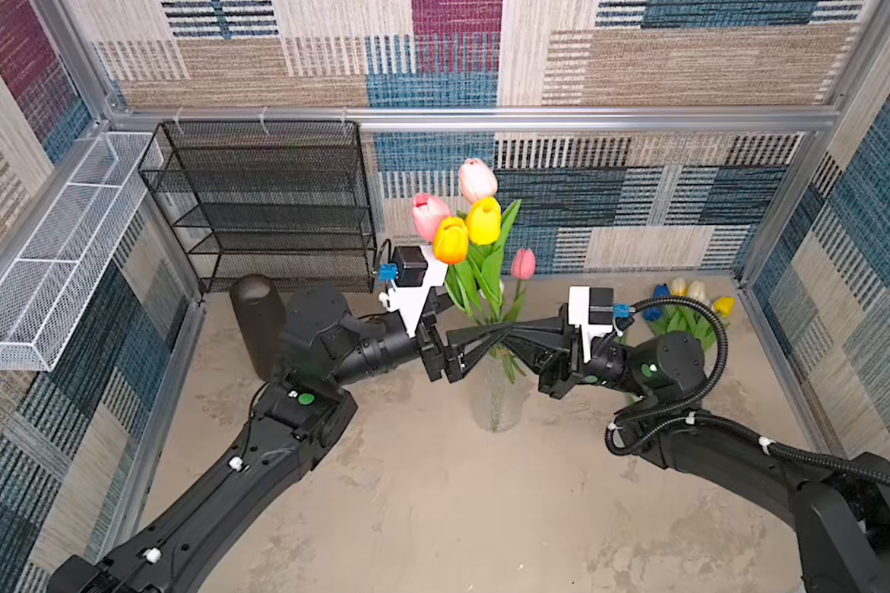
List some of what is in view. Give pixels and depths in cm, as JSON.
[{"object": "black wire shelf rack", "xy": [285, 203], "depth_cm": 113.0}, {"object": "aluminium frame crossbar", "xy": [817, 118], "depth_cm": 99.2}, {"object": "white wire mesh basket", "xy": [23, 319], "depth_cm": 71.4}]
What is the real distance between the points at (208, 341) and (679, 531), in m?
0.914
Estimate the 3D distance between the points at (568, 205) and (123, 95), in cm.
81.1
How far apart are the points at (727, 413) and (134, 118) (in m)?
1.133
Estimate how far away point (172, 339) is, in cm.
117.5
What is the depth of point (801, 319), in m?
1.112
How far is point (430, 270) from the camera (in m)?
0.546
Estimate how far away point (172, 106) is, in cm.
95.6
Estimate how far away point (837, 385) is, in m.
1.013
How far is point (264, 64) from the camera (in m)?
0.908
